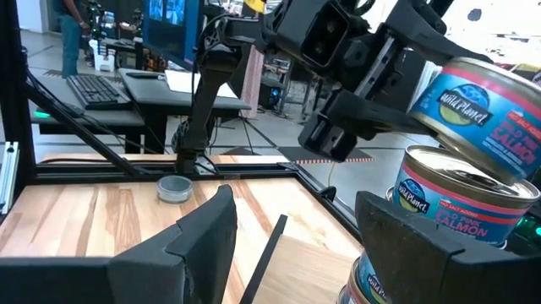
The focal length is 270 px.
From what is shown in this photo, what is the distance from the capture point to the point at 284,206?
77.3 cm

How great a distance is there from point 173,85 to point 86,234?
0.808 metres

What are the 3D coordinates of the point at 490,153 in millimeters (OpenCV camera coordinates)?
(124, 0, 155)

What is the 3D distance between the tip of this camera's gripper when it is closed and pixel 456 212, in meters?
0.122

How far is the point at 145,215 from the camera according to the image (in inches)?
24.14

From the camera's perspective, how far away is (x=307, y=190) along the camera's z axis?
888 millimetres

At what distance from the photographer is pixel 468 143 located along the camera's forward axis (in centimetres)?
15.9

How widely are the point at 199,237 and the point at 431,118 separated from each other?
0.541ft

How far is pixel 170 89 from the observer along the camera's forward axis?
115.8 centimetres

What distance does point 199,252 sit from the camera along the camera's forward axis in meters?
0.066

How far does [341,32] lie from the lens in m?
0.234

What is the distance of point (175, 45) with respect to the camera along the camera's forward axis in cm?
107.4

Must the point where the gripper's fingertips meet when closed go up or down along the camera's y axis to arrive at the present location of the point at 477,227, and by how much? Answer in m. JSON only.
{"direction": "down", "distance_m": 0.028}

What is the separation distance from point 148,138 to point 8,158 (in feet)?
1.543

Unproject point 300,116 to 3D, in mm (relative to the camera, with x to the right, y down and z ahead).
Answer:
(525, -729, 5504)

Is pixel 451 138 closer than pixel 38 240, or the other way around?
pixel 451 138

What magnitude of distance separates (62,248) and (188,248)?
0.574 m

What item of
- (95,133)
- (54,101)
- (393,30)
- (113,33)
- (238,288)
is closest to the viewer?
(393,30)

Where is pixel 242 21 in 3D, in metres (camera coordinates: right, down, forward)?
(-0.055, -0.227, 0.468)

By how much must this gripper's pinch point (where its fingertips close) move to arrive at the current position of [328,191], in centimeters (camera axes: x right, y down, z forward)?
(15.8, 10.0, 74.6)

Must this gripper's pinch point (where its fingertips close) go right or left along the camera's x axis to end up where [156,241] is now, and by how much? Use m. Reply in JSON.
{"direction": "left", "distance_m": 0.039}

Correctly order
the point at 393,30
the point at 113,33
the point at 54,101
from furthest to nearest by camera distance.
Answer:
1. the point at 113,33
2. the point at 54,101
3. the point at 393,30

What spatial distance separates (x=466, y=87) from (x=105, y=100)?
3.712ft

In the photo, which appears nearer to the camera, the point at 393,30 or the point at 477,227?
the point at 477,227

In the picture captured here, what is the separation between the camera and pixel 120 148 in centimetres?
92.9

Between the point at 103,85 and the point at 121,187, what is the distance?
0.706m

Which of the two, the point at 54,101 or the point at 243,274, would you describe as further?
the point at 54,101
